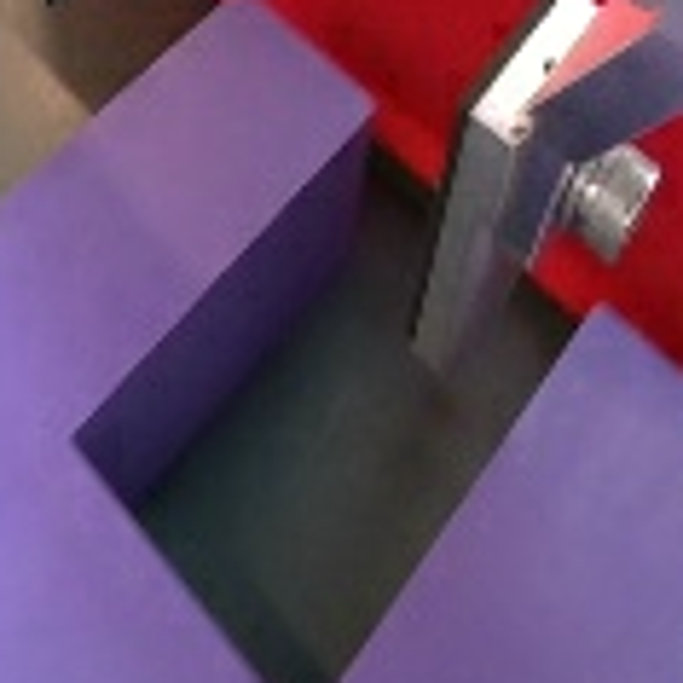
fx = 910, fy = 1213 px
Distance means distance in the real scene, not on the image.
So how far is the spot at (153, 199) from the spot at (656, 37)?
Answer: 6.8 cm
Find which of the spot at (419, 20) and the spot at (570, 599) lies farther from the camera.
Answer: the spot at (419, 20)
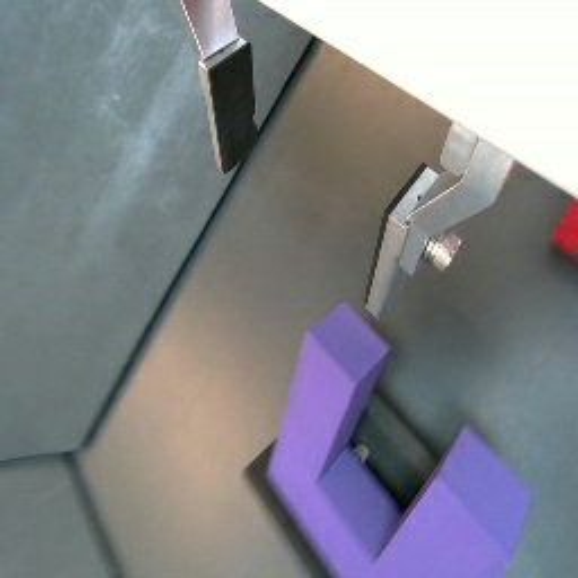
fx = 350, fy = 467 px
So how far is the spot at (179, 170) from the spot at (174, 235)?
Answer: 4.3 cm
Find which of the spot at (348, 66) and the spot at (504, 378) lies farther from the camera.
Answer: the spot at (348, 66)
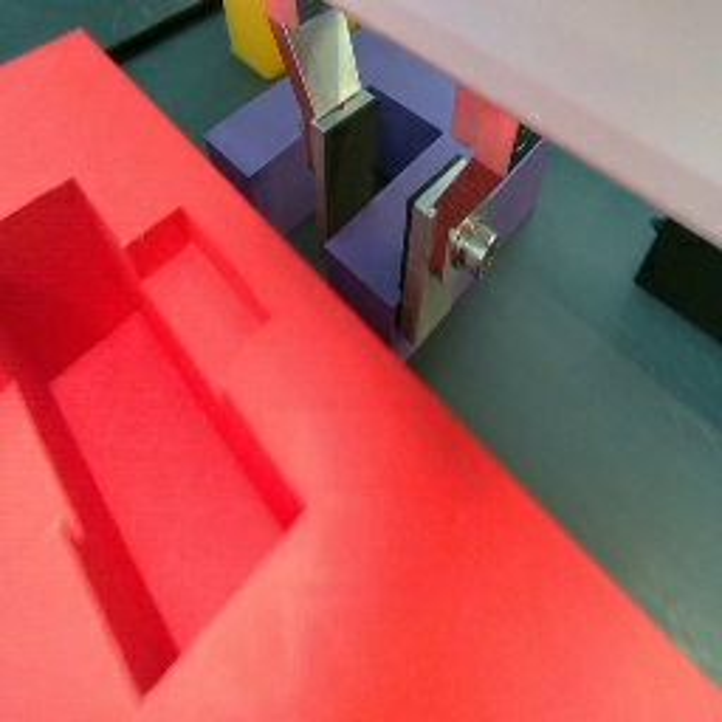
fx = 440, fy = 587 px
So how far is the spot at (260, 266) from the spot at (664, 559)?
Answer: 12.9 cm
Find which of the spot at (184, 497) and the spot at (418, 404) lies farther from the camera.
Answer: the spot at (184, 497)
